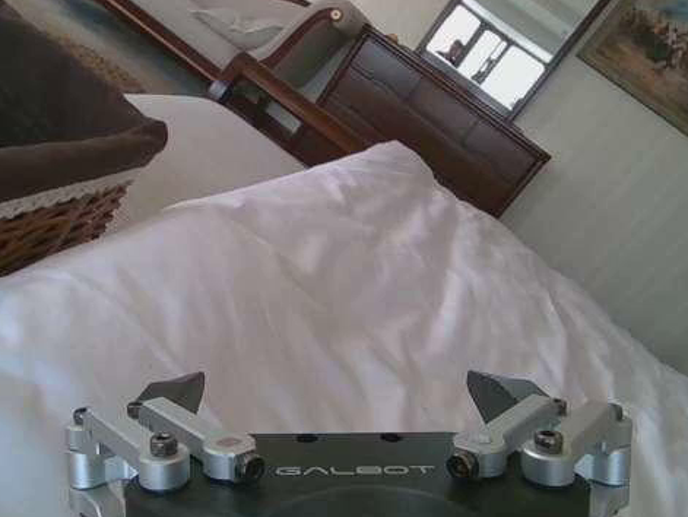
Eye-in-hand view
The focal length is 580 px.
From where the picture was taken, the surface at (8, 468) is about 18.9 cm away.
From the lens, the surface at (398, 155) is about 136.5 cm away.
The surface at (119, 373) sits 24.9 cm from the camera.
